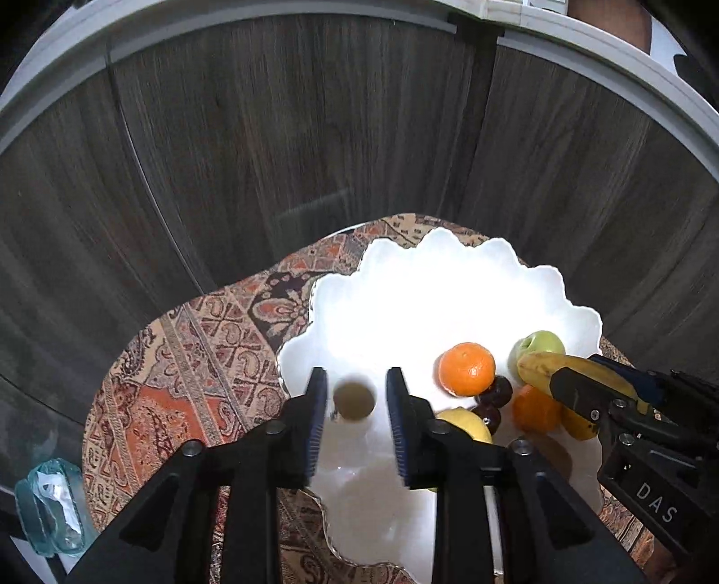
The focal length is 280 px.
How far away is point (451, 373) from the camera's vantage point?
19.5 cm

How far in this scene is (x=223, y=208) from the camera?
10.40 inches

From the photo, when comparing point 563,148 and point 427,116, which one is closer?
point 563,148

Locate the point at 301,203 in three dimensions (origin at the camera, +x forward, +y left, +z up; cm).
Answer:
(32.5, 6.9, 12.7)

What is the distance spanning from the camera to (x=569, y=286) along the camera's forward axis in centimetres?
32.5

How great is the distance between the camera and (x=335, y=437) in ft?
0.555

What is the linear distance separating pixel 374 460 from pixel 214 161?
0.299 meters

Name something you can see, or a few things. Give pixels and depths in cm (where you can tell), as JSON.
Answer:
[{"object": "small round brown fruit", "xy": [354, 401]}, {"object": "clear plastic container", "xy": [50, 508]}, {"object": "white scalloped bowl", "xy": [450, 288], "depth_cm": 24.8}, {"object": "patterned cloth", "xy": [202, 360], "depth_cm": 23.0}]

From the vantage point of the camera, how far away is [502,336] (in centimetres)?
23.9

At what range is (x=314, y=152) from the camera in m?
0.280

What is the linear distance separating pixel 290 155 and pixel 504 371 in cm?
31.1

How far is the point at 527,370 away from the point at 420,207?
0.367 meters

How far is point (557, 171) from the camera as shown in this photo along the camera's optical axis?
0.261 m

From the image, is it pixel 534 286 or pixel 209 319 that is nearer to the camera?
pixel 534 286

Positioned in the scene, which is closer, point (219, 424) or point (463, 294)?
point (219, 424)

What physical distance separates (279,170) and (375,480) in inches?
12.13

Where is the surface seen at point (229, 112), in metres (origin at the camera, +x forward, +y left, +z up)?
(0.191, 0.118, 0.179)

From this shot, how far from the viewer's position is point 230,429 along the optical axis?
19.6 cm
